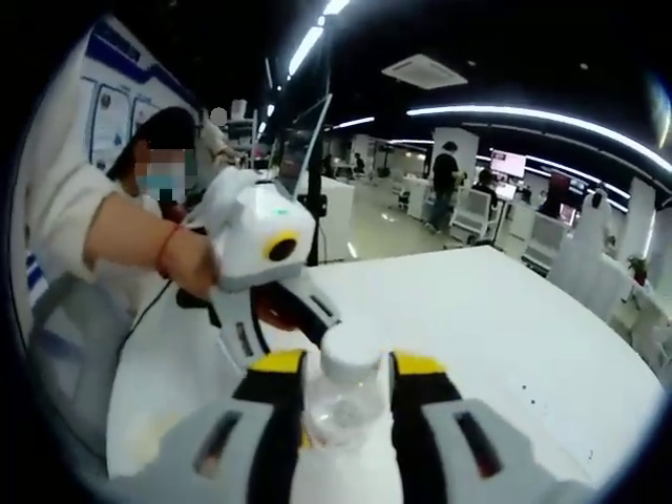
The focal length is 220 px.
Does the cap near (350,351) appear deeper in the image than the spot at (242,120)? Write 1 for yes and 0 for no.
0

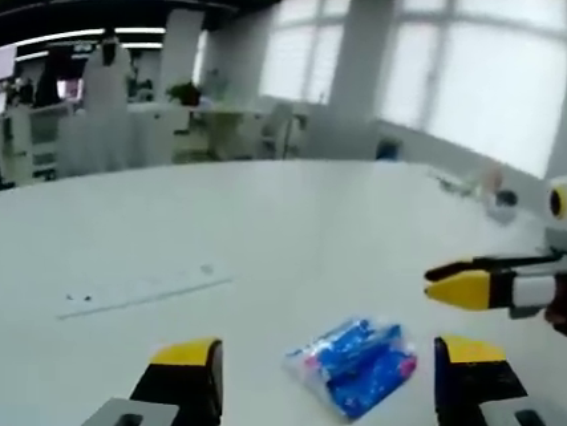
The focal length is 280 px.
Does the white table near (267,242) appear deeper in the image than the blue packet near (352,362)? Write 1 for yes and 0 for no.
1

